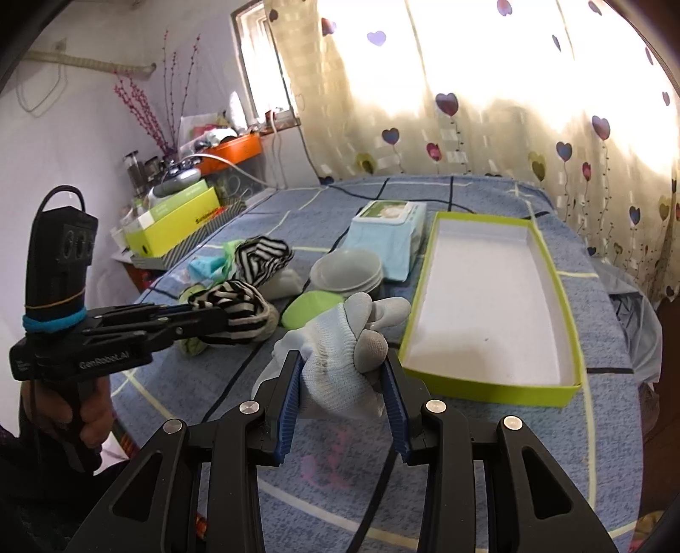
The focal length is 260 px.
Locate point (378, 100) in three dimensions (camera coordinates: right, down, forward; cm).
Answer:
(9.6, -47.0, 52.3)

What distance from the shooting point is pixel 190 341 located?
0.861 feet

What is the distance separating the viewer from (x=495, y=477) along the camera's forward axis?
0.171 feet

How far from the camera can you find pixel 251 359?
255 millimetres

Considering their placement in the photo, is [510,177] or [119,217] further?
[119,217]

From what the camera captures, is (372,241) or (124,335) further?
(372,241)

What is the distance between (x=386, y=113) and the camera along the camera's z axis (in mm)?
540

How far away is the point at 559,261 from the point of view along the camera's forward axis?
26.9 centimetres

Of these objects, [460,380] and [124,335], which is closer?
[124,335]

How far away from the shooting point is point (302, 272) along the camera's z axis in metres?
0.37

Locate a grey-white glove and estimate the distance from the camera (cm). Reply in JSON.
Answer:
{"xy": [340, 353], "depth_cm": 11.4}

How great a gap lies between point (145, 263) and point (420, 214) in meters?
0.66

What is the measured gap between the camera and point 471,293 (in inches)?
10.48

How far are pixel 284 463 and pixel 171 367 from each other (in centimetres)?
19.4

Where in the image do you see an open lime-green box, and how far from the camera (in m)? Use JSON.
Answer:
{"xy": [489, 389], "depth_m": 0.157}

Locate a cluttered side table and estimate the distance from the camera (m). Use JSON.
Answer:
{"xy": [179, 221], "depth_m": 0.590}

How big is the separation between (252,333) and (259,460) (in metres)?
0.12

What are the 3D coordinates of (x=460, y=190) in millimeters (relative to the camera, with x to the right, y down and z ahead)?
(265, -216, 504)

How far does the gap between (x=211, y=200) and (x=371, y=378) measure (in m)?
0.76

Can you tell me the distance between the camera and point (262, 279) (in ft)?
0.94
